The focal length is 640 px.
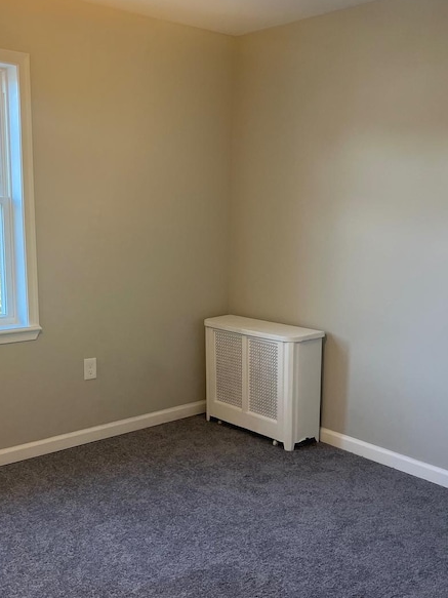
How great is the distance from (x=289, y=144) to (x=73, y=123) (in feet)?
4.09

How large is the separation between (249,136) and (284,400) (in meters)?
1.66

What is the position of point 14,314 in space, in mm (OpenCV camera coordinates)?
(-1122, 83, 3415)

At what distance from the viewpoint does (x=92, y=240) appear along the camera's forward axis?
3.58m

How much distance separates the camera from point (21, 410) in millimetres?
3407

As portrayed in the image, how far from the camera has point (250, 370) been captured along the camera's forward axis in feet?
12.3

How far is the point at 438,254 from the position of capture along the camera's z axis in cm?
315

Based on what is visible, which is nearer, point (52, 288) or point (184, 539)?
point (184, 539)

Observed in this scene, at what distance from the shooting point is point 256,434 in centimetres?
383

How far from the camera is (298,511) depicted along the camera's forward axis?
9.53ft

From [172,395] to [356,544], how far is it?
1739 mm

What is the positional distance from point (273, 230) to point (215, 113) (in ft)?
2.70

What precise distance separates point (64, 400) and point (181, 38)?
221 cm

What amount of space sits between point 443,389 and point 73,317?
6.58 ft

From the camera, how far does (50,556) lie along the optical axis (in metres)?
2.49

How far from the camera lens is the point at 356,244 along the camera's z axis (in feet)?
11.5

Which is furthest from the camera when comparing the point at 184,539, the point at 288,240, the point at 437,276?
the point at 288,240

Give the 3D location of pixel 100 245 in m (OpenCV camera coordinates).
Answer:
(-0.69, -0.30, 3.61)

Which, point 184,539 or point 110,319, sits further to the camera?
point 110,319

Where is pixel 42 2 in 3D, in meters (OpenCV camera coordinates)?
(-0.91, -1.48, 3.25)

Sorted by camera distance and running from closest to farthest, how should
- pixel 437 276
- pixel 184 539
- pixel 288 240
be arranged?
pixel 184 539 → pixel 437 276 → pixel 288 240

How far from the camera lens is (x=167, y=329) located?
157 inches

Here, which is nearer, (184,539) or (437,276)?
(184,539)
